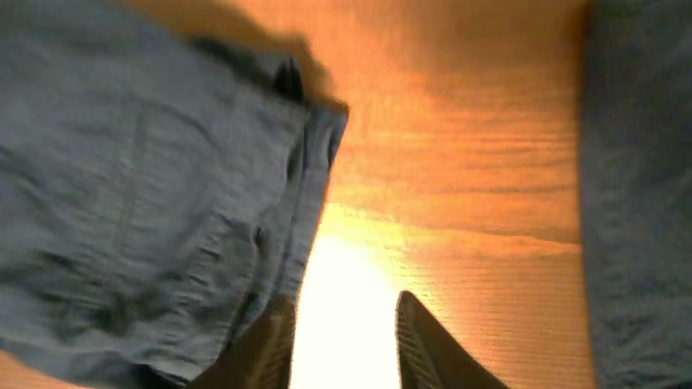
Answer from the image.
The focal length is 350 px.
Q1. Find the left/right offset of the dark cloth seen at 169,149 relative to the tips of the gripper. Tell me briefly.
A1. From here, 5.3 inches to the left.

Q2. In the approach direction, what's the distance between the fingertips and the dark cloth seen at 169,149? Tell me briefly.
A2. Approximately 7.3 inches.

